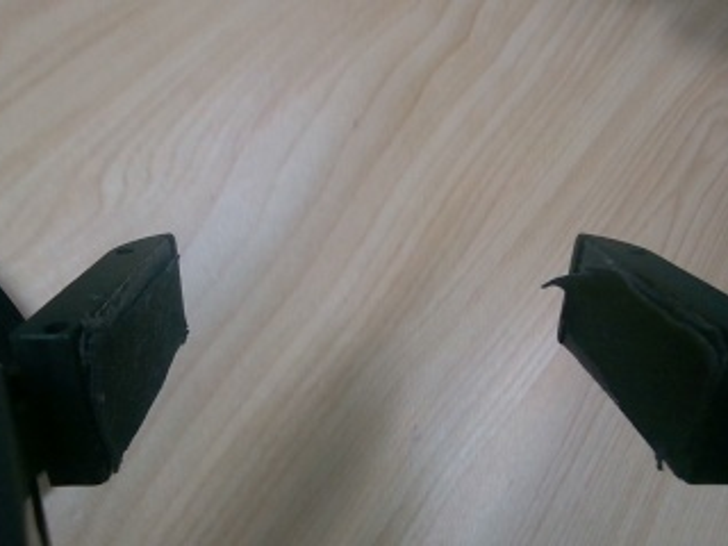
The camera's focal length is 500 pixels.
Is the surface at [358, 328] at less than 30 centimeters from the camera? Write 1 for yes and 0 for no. 1
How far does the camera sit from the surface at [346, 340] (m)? 0.154 meters.
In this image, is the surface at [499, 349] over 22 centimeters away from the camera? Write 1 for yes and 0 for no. 0
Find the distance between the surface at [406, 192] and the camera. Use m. 0.180 meters.
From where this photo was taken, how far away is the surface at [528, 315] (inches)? 6.6 inches.
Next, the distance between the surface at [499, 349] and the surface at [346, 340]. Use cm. 5.0 centimeters.
